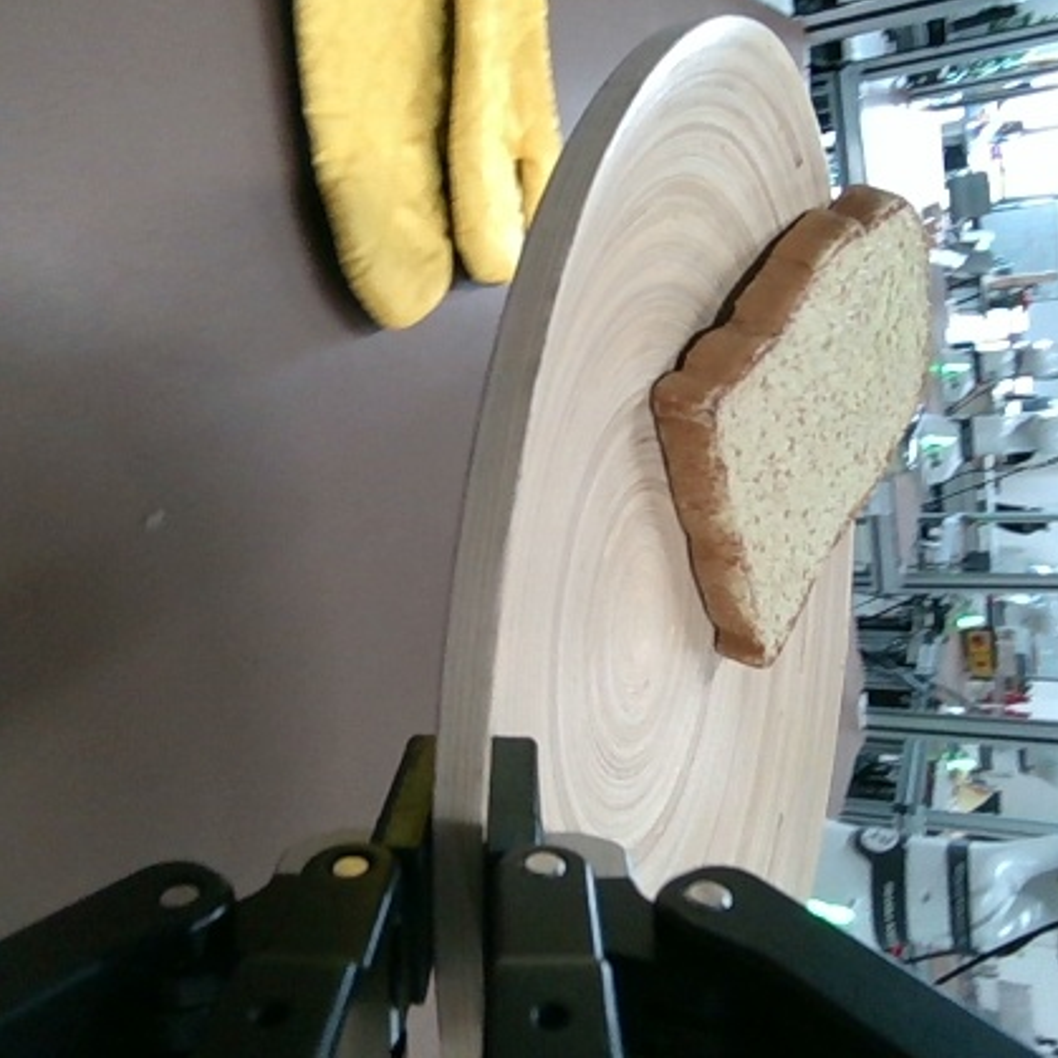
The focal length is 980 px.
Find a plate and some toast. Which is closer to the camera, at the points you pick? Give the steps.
Plate: pixel (597, 526), depth ≈ 23.2 cm
Toast: pixel (799, 430), depth ≈ 29.1 cm
Comparison: 23.2 < 29.1
Closer: plate
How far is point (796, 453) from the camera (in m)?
0.294
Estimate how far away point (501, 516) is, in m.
0.132
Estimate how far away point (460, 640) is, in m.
0.131
